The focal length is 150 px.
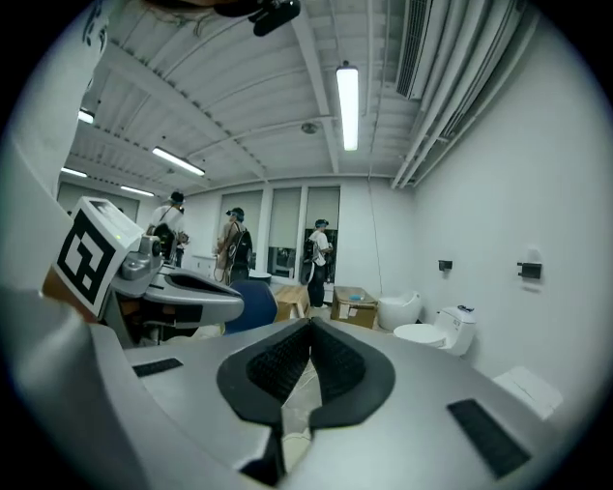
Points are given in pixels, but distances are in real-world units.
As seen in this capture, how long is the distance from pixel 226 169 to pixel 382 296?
466.2cm

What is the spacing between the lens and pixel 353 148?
6.216 ft

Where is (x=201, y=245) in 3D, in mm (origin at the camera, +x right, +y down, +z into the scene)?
(-3215, -8, 3993)

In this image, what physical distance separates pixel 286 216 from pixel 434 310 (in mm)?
3447

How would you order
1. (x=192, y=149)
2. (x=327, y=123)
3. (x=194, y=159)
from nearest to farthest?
(x=327, y=123)
(x=192, y=149)
(x=194, y=159)

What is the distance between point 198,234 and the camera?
4.069 meters

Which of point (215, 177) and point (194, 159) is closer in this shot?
point (194, 159)

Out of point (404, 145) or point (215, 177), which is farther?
point (215, 177)

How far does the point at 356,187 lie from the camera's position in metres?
3.013

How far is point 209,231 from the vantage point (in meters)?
3.942

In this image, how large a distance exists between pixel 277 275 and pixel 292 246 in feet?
2.667

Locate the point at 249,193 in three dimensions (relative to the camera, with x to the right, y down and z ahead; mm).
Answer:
(-1565, -1419, 3831)

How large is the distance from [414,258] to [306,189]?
2.775 m

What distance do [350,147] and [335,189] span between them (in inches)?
53.63

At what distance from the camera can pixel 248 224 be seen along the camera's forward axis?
12.371 feet

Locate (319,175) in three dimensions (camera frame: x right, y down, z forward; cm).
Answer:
(28.2, -153.3, 306.0)

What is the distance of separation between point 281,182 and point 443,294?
3.909m

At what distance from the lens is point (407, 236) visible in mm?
2589

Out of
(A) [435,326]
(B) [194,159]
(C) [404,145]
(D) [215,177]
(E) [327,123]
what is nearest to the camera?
(A) [435,326]

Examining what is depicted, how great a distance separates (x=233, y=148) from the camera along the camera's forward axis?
2.280m

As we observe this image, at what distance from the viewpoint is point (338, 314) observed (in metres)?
1.685

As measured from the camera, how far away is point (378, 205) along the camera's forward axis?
9.301 feet

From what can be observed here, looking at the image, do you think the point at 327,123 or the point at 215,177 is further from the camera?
the point at 215,177
